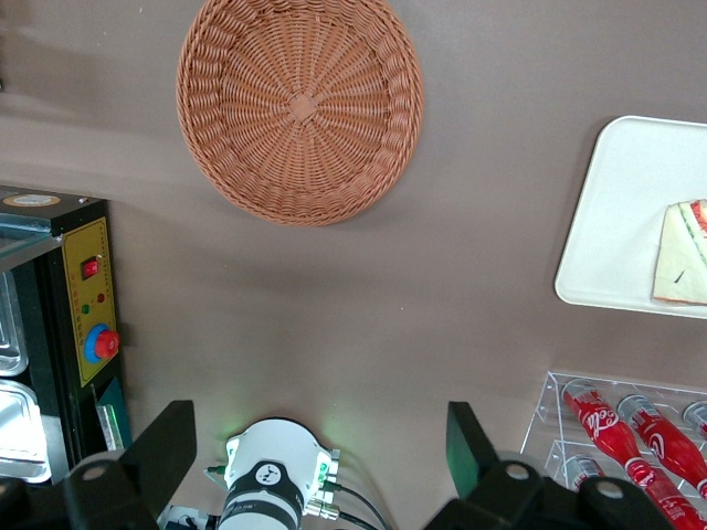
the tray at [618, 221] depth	0.591 meters
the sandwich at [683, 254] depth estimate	0.575 meters
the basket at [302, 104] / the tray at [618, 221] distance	0.458 meters
